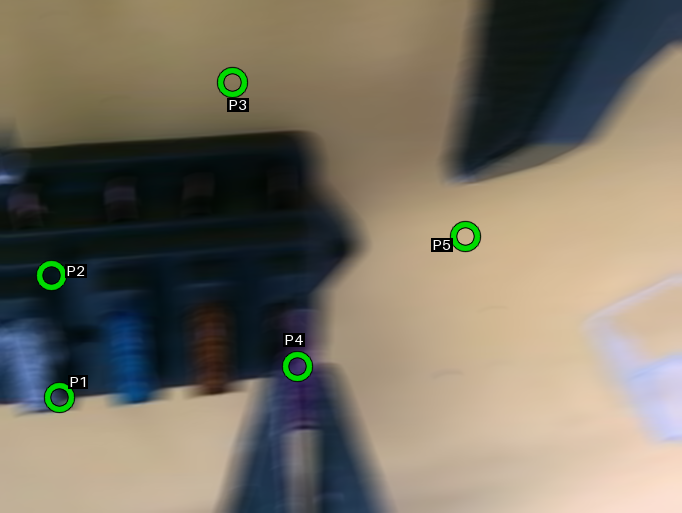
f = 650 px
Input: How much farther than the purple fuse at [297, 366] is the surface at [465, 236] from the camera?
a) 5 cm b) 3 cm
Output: a
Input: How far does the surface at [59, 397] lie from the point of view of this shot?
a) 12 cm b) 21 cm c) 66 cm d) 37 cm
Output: a
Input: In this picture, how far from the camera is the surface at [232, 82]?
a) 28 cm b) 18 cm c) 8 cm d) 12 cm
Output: d
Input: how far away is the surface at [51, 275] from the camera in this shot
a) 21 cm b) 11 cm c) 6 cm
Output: b
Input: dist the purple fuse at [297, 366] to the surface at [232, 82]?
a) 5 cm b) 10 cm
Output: a
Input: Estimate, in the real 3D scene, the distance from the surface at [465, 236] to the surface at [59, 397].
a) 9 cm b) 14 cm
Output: a
